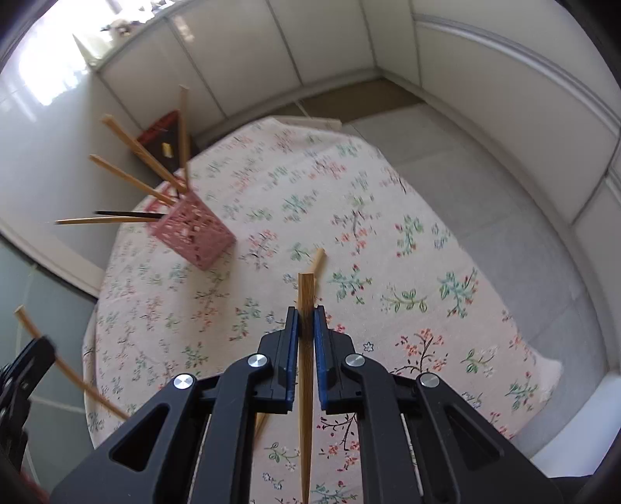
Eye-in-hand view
Operator: So how far away from us is the spot at 306,62 in this picture? (Unit: centimetres)
Robot: around 84.1 centimeters
Operator: So how far away from us is the spot at 465,86 in this picture? (Unit: centimetres)
Robot: around 46.3 centimeters
Operator: So how far away from us is the spot at 346,99 in this picture? (Unit: centimetres)
Robot: around 92.0 centimeters
Operator: So how far away from us is the spot at 276,216 in this picture? (Unit: centimetres)
Robot: around 31.1 centimeters
Operator: So how far away from us is the spot at 174,119 in this picture? (Unit: centimetres)
Robot: around 72.2 centimeters
